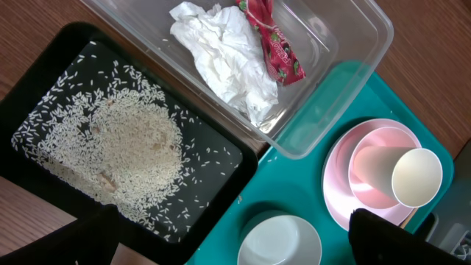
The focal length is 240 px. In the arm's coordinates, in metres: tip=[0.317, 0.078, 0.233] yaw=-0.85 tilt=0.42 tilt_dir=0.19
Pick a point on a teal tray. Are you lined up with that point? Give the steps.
Teal tray: pixel (283, 188)
Going straight down, the gripper lands at: (196, 141)
Error right in the picture ≈ 0.129 m
Error up in the picture ≈ -0.074 m
Picture right, in the arm's axes = (cos(yaw), sin(yaw)) = (cos(-0.85), sin(-0.85)) = (0.660, -0.751)
Picture up, in the arm's axes = (-sin(yaw), cos(yaw)) = (0.751, 0.660)
Move = error right * picture right + error up * picture up = 0.129 * (0.660, -0.751) + (-0.074) * (0.751, 0.660) = (0.030, -0.146) m
Target = tip + move = (0.317, 0.078) + (0.030, -0.146) = (0.347, -0.068) m
Distance to move = sqrt(0.030^2 + (-0.146)^2) = 0.149 m
Lined up (within 0.02 m)? 0.149 >= 0.02, so no
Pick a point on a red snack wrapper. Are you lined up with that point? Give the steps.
Red snack wrapper: pixel (287, 73)
Going straight down, the gripper lands at: (196, 141)
Error right in the picture ≈ 0.105 m
Error up in the picture ≈ 0.088 m
Picture right, in the arm's axes = (cos(yaw), sin(yaw)) = (cos(-0.85), sin(-0.85)) = (0.660, -0.751)
Picture up, in the arm's axes = (-sin(yaw), cos(yaw)) = (0.751, 0.660)
Move = error right * picture right + error up * picture up = 0.105 * (0.660, -0.751) + 0.088 * (0.751, 0.660) = (0.135, -0.021) m
Target = tip + move = (0.317, 0.078) + (0.135, -0.021) = (0.452, 0.057) m
Distance to move = sqrt(0.135^2 + (-0.021)^2) = 0.137 m
Lined up (within 0.02 m)? 0.137 >= 0.02, so no
